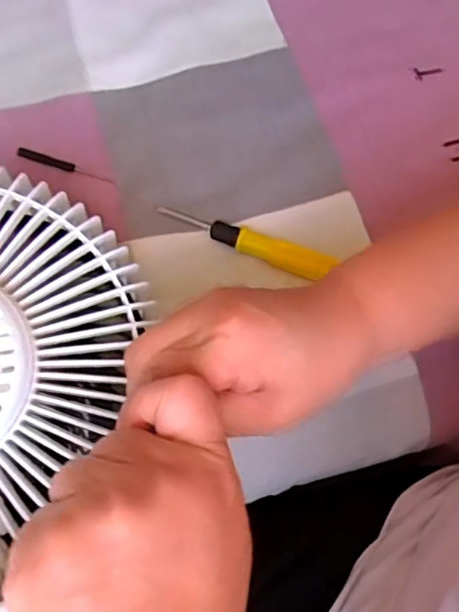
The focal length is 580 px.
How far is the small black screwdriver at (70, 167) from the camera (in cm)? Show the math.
Edge pixels: (16, 151), (113, 182)
Physical size across the line of sight ~ 7.7 cm
Apparent size = sqrt((113 - 16)**2 + (182 - 151)**2) = 102 px
Distance = focal length * physical size / apparent size = 580 * 7.7 / 102 = 43.8 cm
